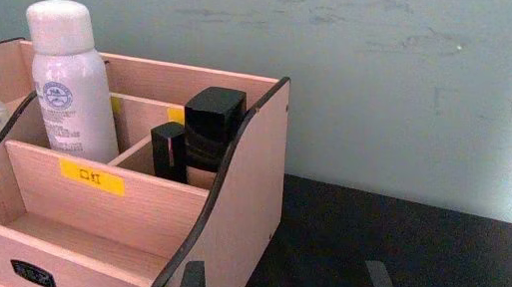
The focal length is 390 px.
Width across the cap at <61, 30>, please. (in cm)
I'd put it at 3.5 centimetres.
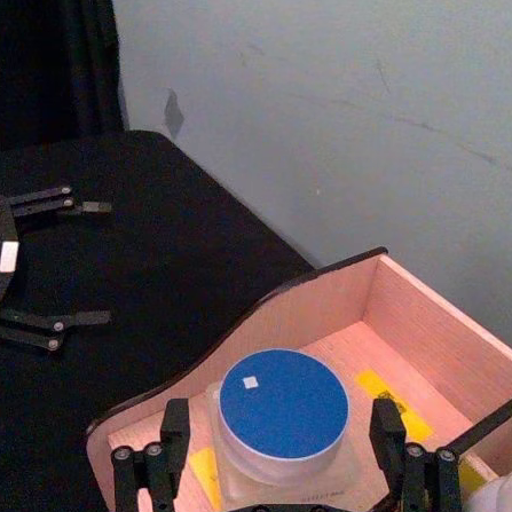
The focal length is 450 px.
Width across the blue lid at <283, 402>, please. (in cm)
I'd put it at 5.1 centimetres.
